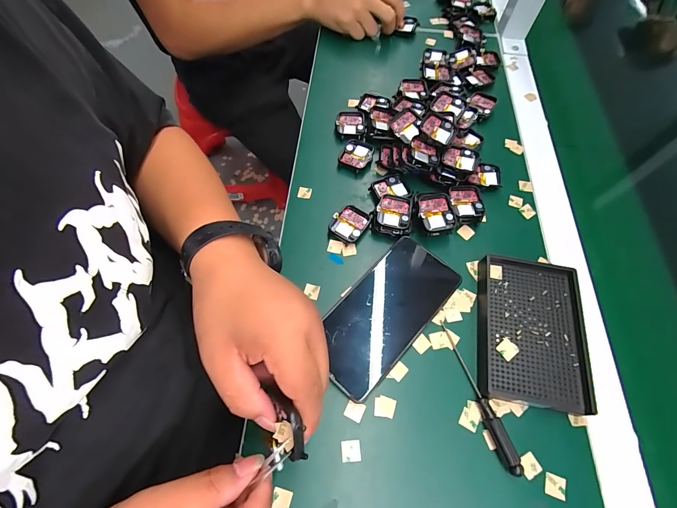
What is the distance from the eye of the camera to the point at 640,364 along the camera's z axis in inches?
37.04

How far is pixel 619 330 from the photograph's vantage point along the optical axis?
98.1 centimetres

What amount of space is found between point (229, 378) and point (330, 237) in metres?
0.194

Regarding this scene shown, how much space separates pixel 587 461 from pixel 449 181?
0.968 ft

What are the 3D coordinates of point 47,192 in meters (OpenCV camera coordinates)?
(-0.161, -0.034, 0.179)

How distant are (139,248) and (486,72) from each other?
520mm

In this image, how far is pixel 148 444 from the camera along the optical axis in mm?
228

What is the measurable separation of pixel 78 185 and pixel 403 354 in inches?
10.98

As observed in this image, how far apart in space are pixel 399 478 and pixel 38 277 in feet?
0.935

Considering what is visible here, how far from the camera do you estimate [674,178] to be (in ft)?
2.462

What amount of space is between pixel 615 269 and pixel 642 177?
0.296m

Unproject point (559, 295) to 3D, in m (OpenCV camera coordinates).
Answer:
(0.221, 0.041, 0.324)

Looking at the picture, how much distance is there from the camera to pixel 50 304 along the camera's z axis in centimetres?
17.8

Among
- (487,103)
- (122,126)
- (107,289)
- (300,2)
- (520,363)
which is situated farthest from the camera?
(300,2)

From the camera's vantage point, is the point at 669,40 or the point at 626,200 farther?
the point at 669,40

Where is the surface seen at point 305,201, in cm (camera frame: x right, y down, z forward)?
(-4.0, -6.3, 39.1)

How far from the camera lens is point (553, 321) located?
312mm

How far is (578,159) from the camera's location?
84.2 cm

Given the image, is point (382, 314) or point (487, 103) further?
point (487, 103)

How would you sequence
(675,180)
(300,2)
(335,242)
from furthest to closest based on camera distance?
(675,180), (300,2), (335,242)

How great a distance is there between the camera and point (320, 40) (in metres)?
0.535

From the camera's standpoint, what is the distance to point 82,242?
19.5 centimetres

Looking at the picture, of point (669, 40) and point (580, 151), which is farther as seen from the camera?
point (669, 40)
